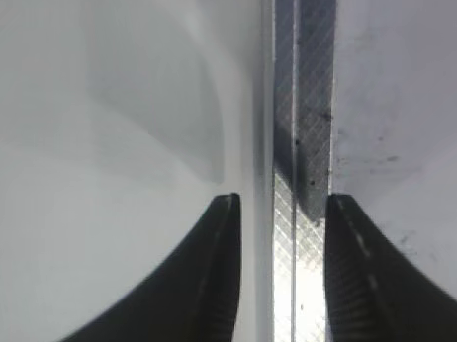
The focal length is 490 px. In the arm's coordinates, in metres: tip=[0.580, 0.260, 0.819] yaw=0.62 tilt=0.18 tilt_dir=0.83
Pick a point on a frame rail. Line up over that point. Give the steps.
Frame rail: pixel (300, 79)
Where the gripper would land: (277, 210)
Offset right in the image ~ 0.006 m
Offset up in the image ~ 0.035 m
Image right, in the arm's axes = (cos(yaw), sin(yaw)) = (cos(0.62), sin(0.62)) = (0.814, 0.581)
Image up, in the arm's axes = (-sin(yaw), cos(yaw)) = (-0.581, 0.814)
Move = offset right * image right + offset up * image up = 0.006 * (0.814, 0.581) + 0.035 * (-0.581, 0.814) = (-0.015, 0.032) m
Goal = tip + move = (0.580, 0.260) + (-0.015, 0.032) = (0.565, 0.292) m
Length of the move = sqrt((-0.015)**2 + 0.032**2) = 0.035 m
Lined up to begin with (within 0.02 m)? 0.035 >= 0.02, so no
